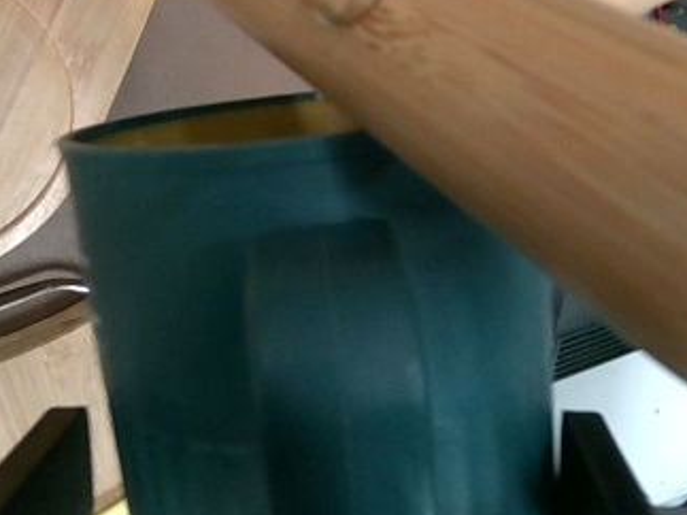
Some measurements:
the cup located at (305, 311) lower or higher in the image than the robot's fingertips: Higher.
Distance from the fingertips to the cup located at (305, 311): 3.3 inches.
